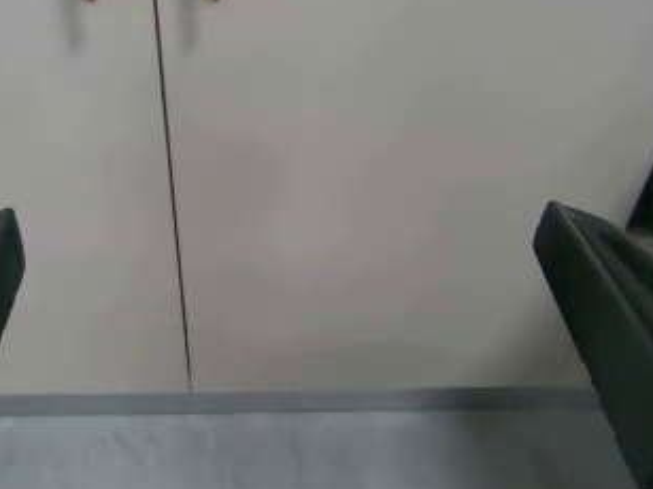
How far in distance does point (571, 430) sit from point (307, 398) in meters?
0.305

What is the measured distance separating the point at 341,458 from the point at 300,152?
1.239 feet

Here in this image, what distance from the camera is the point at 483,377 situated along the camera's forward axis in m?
0.801

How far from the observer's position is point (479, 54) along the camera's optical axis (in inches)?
21.50

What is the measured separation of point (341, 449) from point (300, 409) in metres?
0.068

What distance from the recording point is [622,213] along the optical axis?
2.181ft

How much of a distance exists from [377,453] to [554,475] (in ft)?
0.643

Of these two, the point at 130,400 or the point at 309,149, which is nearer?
the point at 309,149

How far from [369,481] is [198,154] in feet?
1.385

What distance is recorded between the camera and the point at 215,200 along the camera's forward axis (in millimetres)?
597

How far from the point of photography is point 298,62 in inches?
20.77

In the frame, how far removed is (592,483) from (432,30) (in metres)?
0.546

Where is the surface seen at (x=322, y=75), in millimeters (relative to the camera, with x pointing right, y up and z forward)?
(-5, 128, 537)

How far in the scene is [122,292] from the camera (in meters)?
0.645

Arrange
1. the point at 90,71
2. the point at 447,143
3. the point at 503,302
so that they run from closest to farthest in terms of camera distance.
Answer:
the point at 90,71
the point at 447,143
the point at 503,302

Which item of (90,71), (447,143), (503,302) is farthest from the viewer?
(503,302)

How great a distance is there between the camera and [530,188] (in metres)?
0.635

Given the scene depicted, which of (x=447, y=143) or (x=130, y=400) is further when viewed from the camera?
(x=130, y=400)

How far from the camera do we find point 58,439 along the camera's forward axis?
0.769 meters

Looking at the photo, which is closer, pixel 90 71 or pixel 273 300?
pixel 90 71

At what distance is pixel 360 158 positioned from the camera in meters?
0.589

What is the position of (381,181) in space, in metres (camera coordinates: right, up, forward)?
(0.044, 0.053, 0.609)

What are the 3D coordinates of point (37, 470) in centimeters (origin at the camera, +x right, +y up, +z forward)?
(-32.4, -25.4, 74.3)
